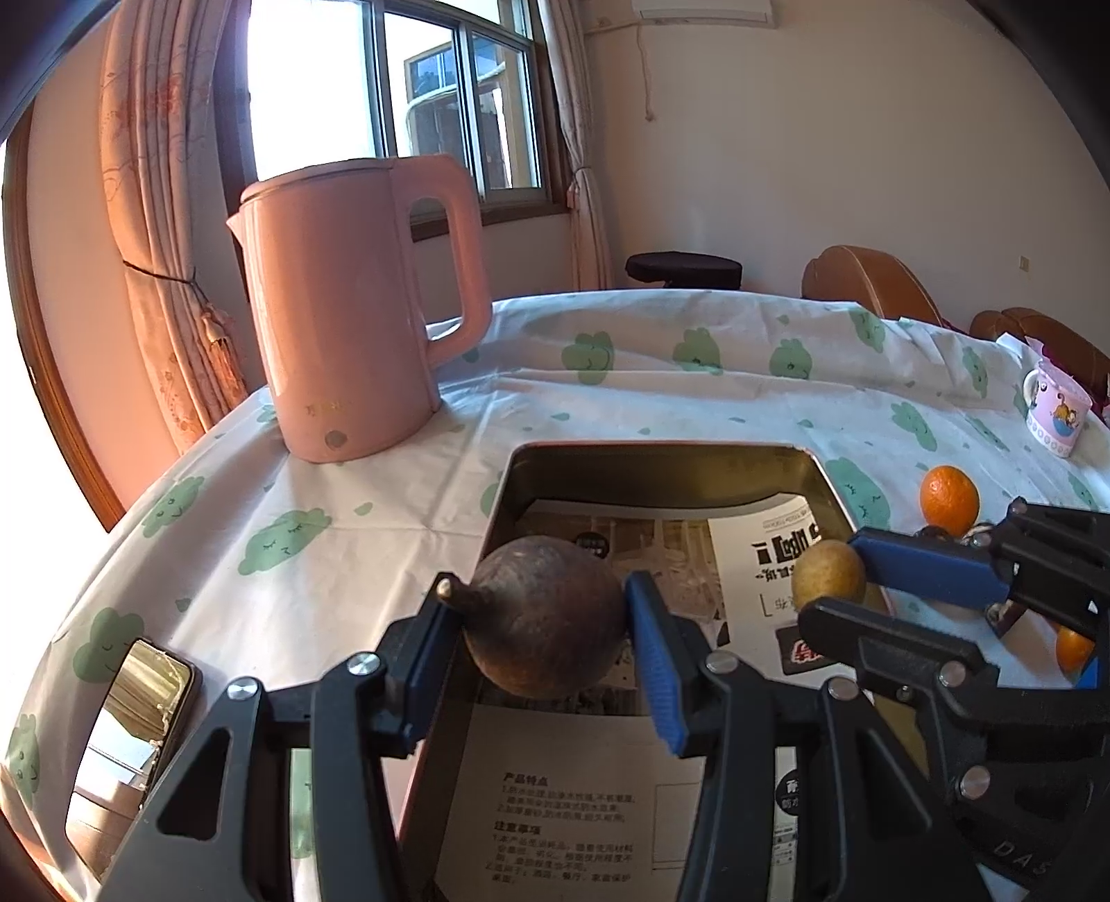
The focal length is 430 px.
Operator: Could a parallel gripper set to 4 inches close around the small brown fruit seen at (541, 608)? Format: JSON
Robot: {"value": true}
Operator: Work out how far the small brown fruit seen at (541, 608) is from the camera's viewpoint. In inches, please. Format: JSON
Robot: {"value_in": 3.9}
